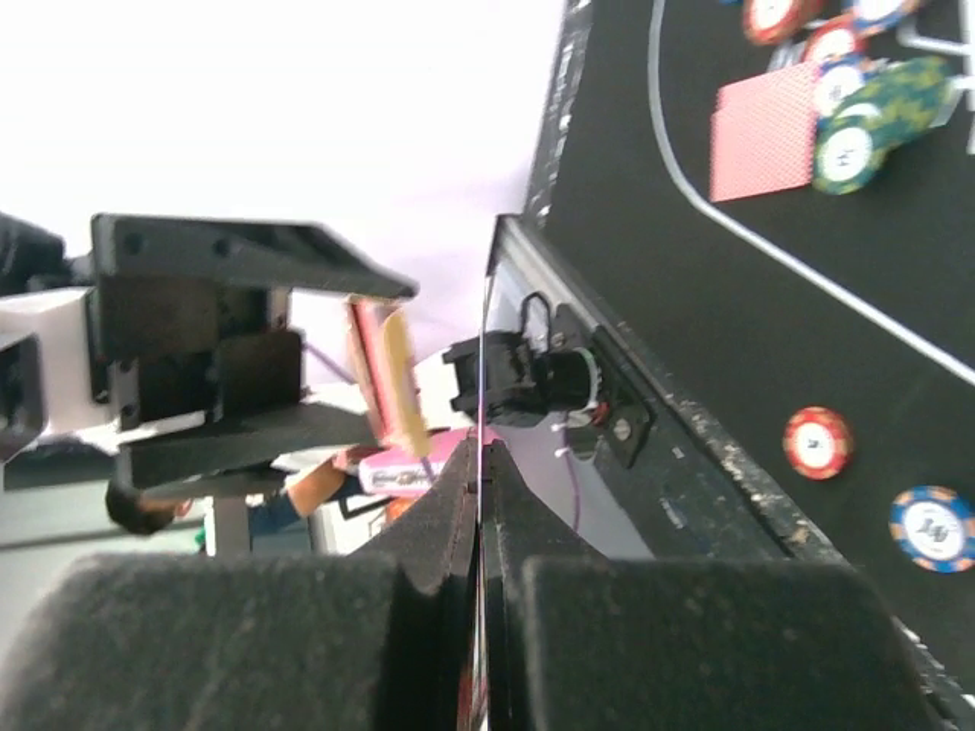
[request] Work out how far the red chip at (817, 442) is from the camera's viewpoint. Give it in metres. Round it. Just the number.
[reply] 0.35
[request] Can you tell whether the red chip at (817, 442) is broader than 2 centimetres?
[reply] Yes.
